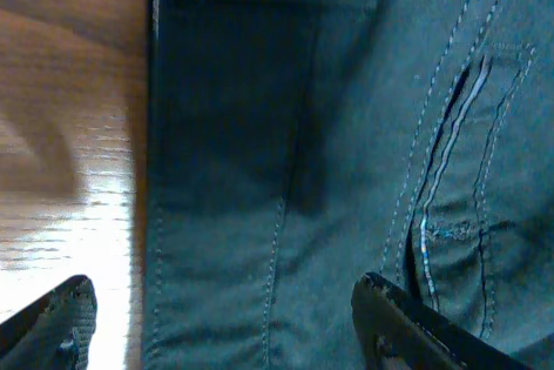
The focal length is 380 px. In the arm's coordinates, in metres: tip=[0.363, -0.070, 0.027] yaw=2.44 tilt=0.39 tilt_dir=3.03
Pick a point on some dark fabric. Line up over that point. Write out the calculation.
Dark fabric: at (376, 72)
Where the gripper would land: (186, 232)
Offset right in the image ~ 0.070 m
Offset up in the image ~ 0.054 m
Image right, in the arm's axes = (cos(yaw), sin(yaw)) = (cos(2.44), sin(2.44)) = (-0.764, 0.645)
Image up, in the arm's axes = (-sin(yaw), cos(yaw)) = (-0.645, -0.764)
Move = offset right * image right + offset up * image up = 0.070 * (-0.764, 0.645) + 0.054 * (-0.645, -0.764) = (-0.088, 0.004) m
New position = tip + move = (0.363, -0.070) + (-0.088, 0.004) = (0.275, -0.066) m
Distance to move = sqrt((-0.088)**2 + 0.004**2) = 0.088 m
Lined up before the move (within 0.02 m)? 0.088 >= 0.02, so no
